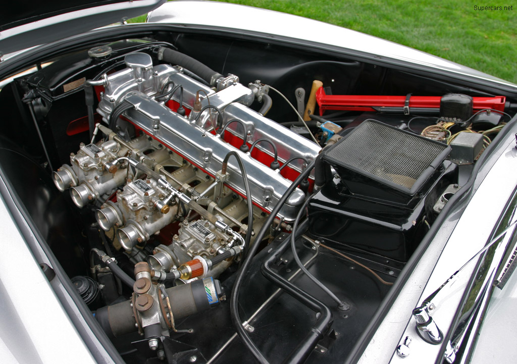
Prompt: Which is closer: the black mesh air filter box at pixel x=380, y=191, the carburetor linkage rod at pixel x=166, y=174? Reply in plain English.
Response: The black mesh air filter box is nearer the lens.

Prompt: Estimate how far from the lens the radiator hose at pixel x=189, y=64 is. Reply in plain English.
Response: Looks like 7.3 feet.

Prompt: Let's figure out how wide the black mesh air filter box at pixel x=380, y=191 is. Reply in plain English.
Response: That'd be about 1.2 feet.

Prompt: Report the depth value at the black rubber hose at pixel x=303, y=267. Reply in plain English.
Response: About 4.8 feet.

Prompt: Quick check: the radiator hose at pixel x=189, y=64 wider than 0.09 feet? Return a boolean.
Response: True

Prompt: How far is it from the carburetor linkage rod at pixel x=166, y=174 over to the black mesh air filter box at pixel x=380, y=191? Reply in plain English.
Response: About 2.3 feet.

